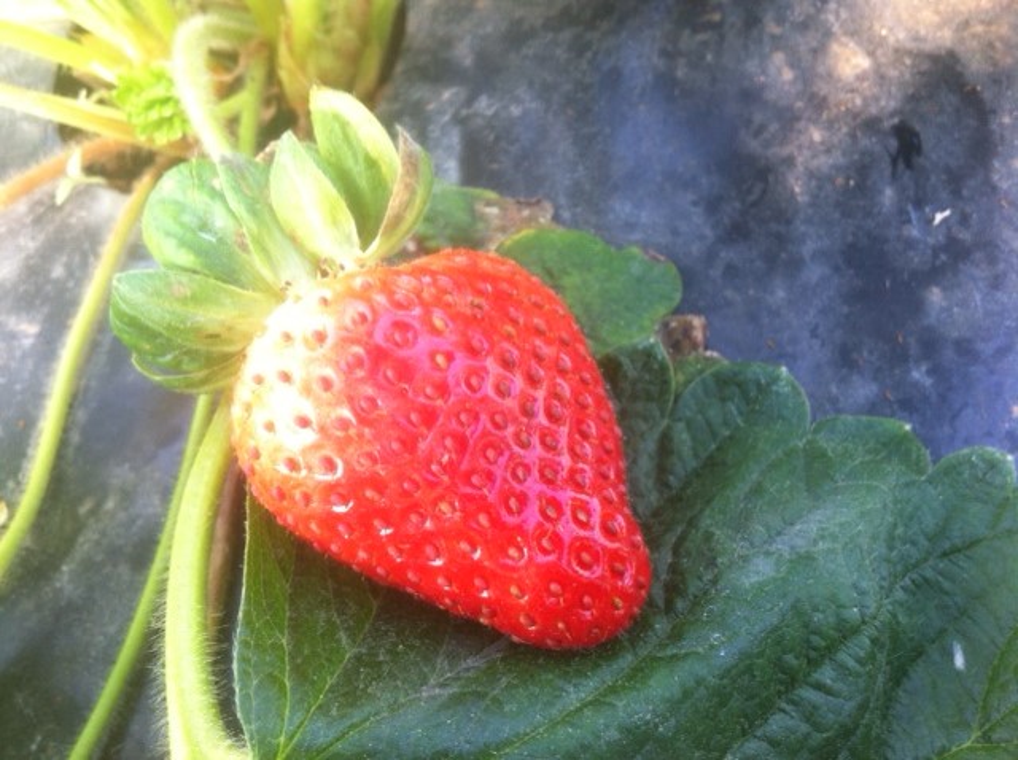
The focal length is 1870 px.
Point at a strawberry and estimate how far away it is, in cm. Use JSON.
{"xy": [393, 383], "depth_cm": 15.9}
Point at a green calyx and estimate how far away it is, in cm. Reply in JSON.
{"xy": [263, 239], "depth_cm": 16.4}
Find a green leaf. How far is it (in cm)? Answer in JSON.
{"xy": [600, 283], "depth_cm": 19.0}
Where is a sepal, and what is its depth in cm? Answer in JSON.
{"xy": [183, 323], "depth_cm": 16.4}
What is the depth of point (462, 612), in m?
0.164
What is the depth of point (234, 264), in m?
0.168
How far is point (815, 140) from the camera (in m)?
0.197
